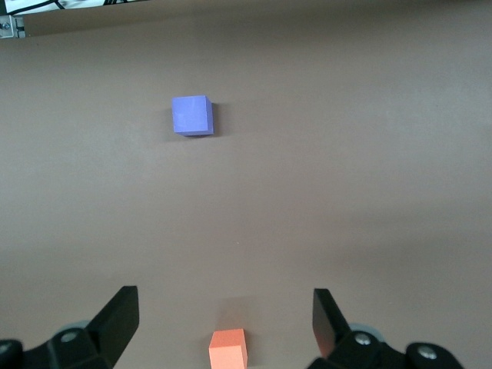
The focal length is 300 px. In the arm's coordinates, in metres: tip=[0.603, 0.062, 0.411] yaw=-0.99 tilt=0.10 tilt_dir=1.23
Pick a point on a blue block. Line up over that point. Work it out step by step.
Blue block: at (192, 111)
Spot straight below the gripper: (253, 208)
Offset right in the picture ≈ -0.098 m
Offset up in the picture ≈ 0.175 m
Picture right, in the arm's axes = (cos(yaw), sin(yaw)) = (cos(-0.99), sin(-0.99)) = (0.549, -0.836)
Picture up, in the arm's axes = (-sin(yaw), cos(yaw)) = (0.836, 0.549)
Move = offset right × picture right + offset up × picture up = -0.098 × (0.549, -0.836) + 0.175 × (0.836, 0.549) = (0.092, 0.178) m
Goal = tip + move = (0.603, 0.062) + (0.092, 0.178) = (0.695, 0.240) m
Distance to move = √(0.092² + 0.178²) = 0.200 m
Lined up before the move (within 0.02 m)? 0.200 ≥ 0.02, so no
